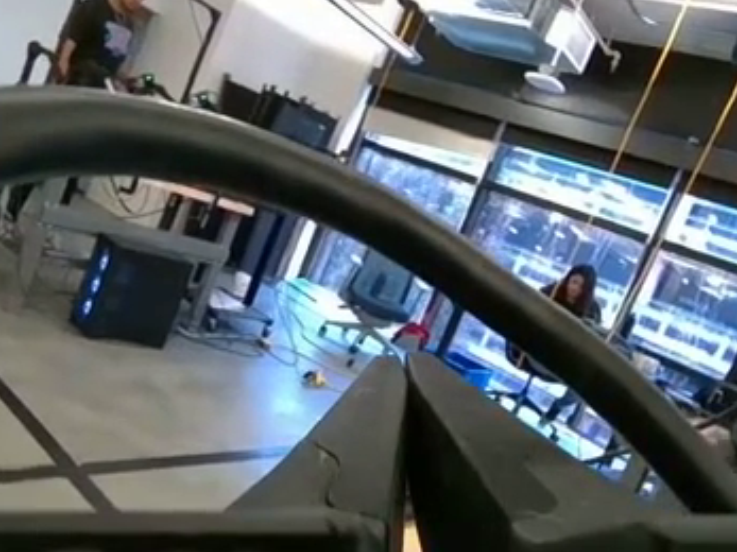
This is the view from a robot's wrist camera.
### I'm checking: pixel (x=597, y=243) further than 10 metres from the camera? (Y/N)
N

